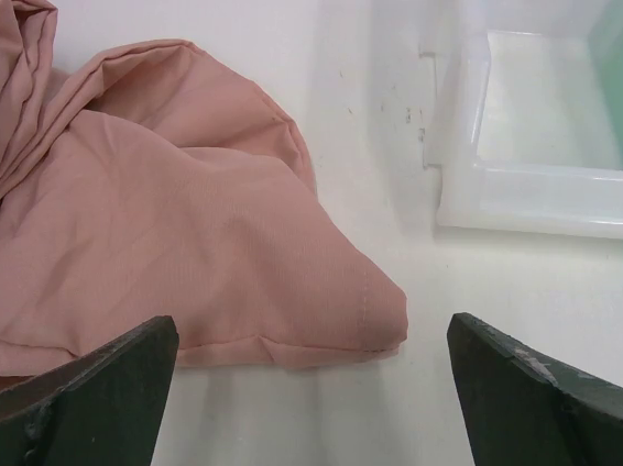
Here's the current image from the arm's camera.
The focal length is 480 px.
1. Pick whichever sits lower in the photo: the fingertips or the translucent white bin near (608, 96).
the fingertips
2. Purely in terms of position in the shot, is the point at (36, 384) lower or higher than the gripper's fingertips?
lower
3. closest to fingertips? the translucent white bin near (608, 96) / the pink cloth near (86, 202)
pink cloth
